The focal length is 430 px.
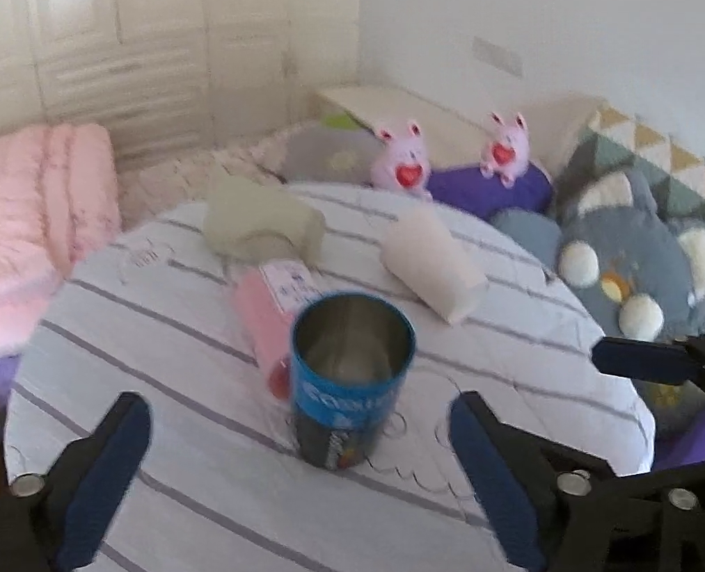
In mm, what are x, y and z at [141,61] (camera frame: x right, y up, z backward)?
(-891, 991, -1522)

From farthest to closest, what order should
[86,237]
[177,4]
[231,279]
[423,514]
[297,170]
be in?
1. [177,4]
2. [297,170]
3. [86,237]
4. [231,279]
5. [423,514]

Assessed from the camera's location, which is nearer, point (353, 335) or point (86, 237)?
point (353, 335)

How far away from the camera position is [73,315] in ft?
1.11

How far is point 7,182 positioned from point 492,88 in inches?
61.84

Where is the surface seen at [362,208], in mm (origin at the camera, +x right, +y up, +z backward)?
(13, 94, -517)

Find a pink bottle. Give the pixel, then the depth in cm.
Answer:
(265,324), 29.3 cm

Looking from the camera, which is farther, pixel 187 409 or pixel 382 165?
pixel 382 165

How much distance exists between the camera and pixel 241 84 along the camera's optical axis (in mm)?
1827

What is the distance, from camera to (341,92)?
66.88 inches

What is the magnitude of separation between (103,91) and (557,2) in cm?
180.5

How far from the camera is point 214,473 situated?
253mm

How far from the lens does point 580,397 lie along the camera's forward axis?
326mm

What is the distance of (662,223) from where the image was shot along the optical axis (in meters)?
0.70

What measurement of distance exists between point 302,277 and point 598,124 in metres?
0.96

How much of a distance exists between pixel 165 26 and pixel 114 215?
1.13m

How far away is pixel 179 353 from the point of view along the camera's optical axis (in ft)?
1.06

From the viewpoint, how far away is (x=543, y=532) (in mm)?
66

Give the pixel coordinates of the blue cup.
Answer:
(350, 379)
